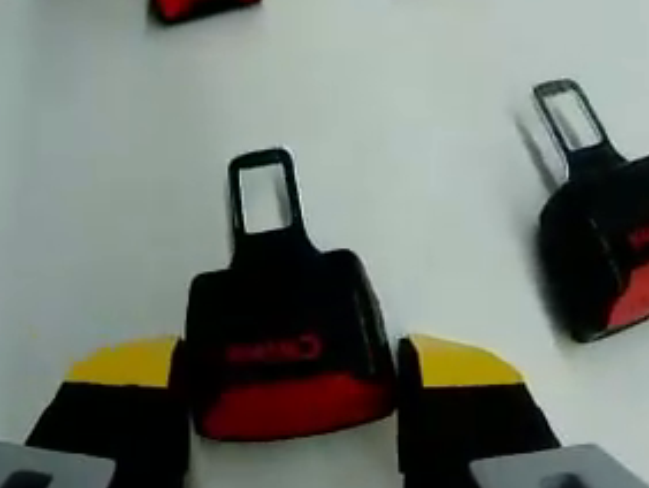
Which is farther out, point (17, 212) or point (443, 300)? Point (17, 212).
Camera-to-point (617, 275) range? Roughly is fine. 11 centimeters.
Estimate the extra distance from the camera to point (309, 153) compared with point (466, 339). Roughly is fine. 3 centimeters.
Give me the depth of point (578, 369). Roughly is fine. 13 centimeters.
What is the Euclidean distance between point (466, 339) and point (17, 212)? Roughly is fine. 17 centimeters.
